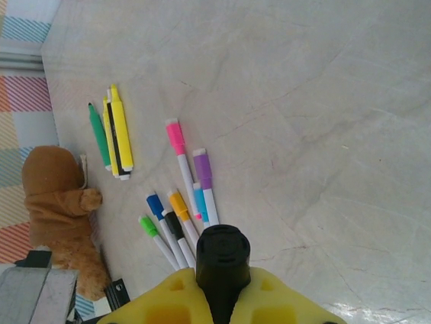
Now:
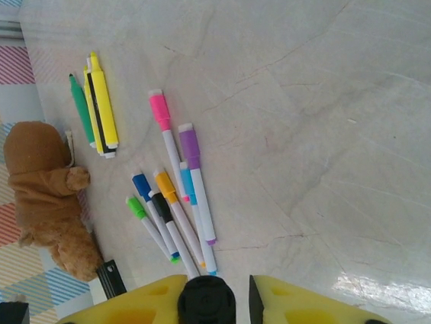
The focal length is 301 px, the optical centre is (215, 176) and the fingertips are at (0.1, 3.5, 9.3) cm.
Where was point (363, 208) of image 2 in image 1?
[357, 221]
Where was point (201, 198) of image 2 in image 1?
[212, 215]
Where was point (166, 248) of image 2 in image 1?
[177, 265]
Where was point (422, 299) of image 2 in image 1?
[410, 300]
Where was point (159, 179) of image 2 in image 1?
[172, 198]
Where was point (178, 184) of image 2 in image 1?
[191, 203]
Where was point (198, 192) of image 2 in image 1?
[210, 210]
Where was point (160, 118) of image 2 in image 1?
[175, 144]
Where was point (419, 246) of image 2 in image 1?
[405, 252]
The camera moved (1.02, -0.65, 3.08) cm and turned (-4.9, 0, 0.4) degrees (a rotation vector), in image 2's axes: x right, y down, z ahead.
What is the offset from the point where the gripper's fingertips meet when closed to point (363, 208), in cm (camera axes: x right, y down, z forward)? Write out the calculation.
Match in image 1: (357, 221)
Lens distortion: small
Without the rotation = (357, 221) rotated by (4.9, 0, -0.4) degrees = (356, 194)
Shift in y = 194 - 208 = -14 px
Pixels from centre = 194 - 176 = 18 px
Depth = (focal length * move down - pixels from centre * move ahead) / shift = (301 * (-0.65) - 18 * 3.08) / (-14) = (-195.65 - 55.44) / (-14) = -251.09 / (-14) = 17.9 cm
Right of the camera = (x - centre x) * depth / focal length = (363 - 215) * 17.9 / 301 = 8.8 cm
Down from the camera = (y - centre y) * depth / focal length = (208 - 176) * 17.9 / 301 = 1.9 cm
From the fingertips = (right, down, depth) - fingertips = (8.8, 1.9, 17.9) - (0.1, 3.5, 9.3) = (8.7, -1.6, 8.6) cm
Between the fingers? no
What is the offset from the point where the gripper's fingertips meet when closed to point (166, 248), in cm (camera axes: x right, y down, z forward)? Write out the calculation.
Match in image 1: (177, 265)
Lens distortion: small
Without the rotation = (177, 265) rotated by (4.9, 0, -0.4) degrees = (178, 238)
Shift in x = 178 - 166 = 12 px
Pixels from centre = 178 - 215 = -37 px
Depth = (focal length * move right - pixels from centre * move ahead) / shift = (301 * 1.02 - (-37) * 3.08) / 12 = (307.02 - (-113.96)) / 12 = 420.98 / 12 = 35.1 cm
Right of the camera = (x - centre x) * depth / focal length = (166 - 215) * 35.1 / 301 = -5.7 cm
Down from the camera = (y - centre y) * depth / focal length = (248 - 176) * 35.1 / 301 = 8.4 cm
From the fingertips = (right, down, depth) - fingertips = (-5.7, 8.4, 35.1) - (0.1, 3.5, 9.3) = (-5.8, 4.9, 25.8) cm
Between the fingers? no
